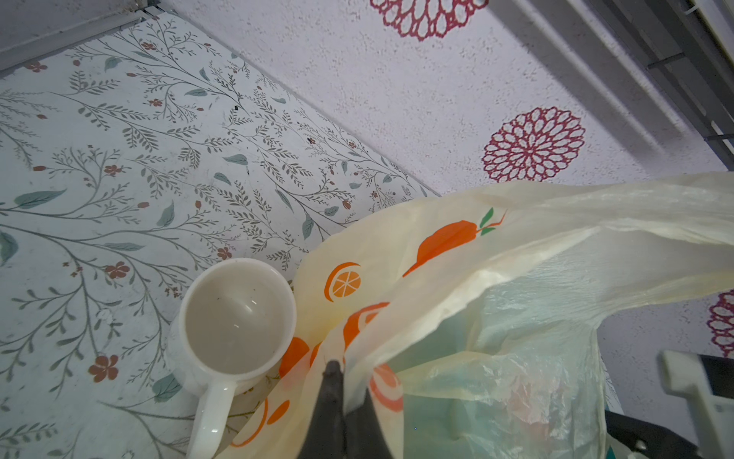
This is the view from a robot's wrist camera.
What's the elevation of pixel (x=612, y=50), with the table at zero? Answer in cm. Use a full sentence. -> Relative to the table, the height of pixel (x=612, y=50) is 32.1 centimetres.
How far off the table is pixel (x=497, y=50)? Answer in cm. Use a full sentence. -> Relative to the table, the height of pixel (x=497, y=50) is 23.5 centimetres.
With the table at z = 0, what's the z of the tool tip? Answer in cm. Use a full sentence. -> The tool tip's height over the table is 19.2 centimetres.
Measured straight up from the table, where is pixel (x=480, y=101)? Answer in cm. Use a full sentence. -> Relative to the table, the height of pixel (x=480, y=101) is 16.9 centimetres.
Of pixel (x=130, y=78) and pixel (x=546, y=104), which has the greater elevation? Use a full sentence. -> The one that's higher is pixel (x=546, y=104).
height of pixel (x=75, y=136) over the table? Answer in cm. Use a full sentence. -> Pixel (x=75, y=136) is 0.0 centimetres above the table.
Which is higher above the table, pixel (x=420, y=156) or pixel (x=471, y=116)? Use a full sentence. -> Of pixel (x=420, y=156) and pixel (x=471, y=116), pixel (x=471, y=116) is higher.
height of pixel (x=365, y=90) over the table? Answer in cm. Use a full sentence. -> Relative to the table, the height of pixel (x=365, y=90) is 6.6 centimetres.
